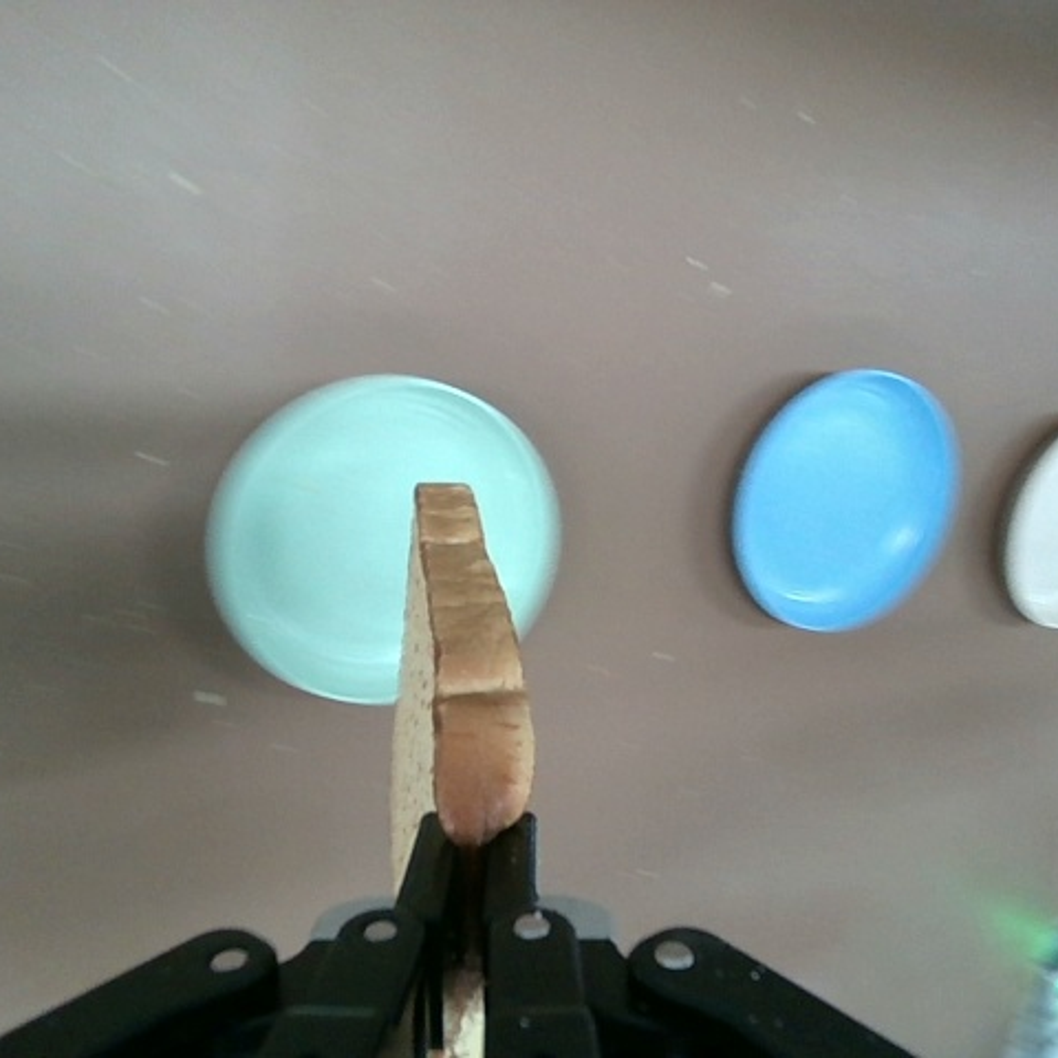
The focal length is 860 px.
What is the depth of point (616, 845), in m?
0.66
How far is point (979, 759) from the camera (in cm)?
80.6
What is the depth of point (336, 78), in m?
0.44
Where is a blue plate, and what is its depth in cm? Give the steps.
Location: (847, 486)
Edges: (813, 628), (877, 371)
Apparent size = √((877 - 813)² + (628 - 371)²) = 265 px
Physical size ≈ 19.6 cm
Distance = focal length · physical size / apparent size = 860 · 19.6 / 265 = 63.6 cm
